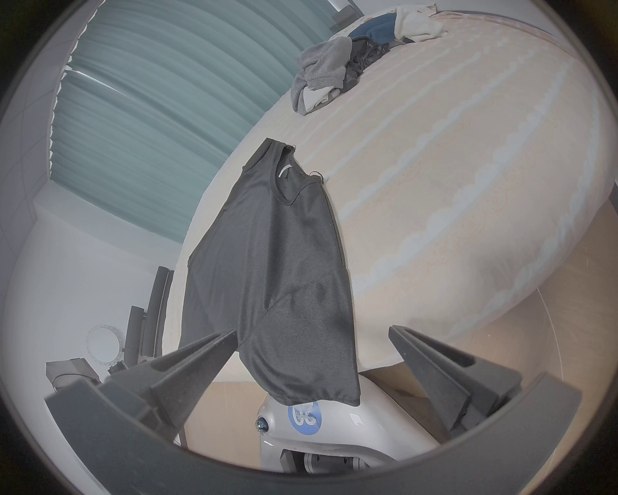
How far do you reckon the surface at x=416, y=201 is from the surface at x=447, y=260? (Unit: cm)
It comes to 5.7 cm.

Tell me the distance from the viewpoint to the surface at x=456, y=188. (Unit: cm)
Depth: 10.3 cm.

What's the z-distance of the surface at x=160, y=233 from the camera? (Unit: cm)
Depth: 194.9 cm.

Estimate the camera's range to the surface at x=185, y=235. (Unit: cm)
214.2 cm.

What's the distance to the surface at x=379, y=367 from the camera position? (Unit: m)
I'd estimate 0.122 m.

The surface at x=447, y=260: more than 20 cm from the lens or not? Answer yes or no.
No

